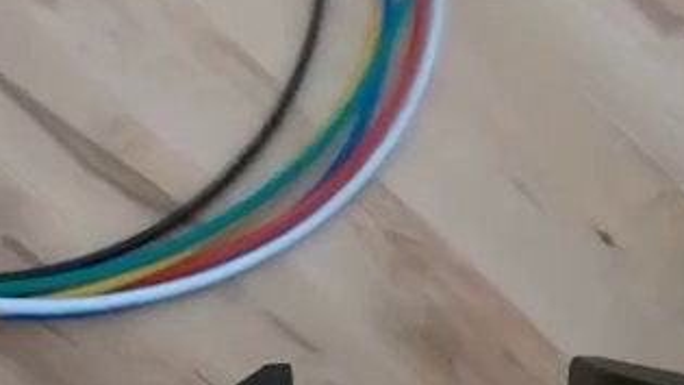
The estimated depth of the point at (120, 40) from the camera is 25.7 cm.
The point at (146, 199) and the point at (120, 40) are 5.9 cm apart.
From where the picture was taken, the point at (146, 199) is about 24.4 cm away.
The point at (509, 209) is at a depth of 27.0 cm.
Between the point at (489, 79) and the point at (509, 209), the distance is 5.4 cm.
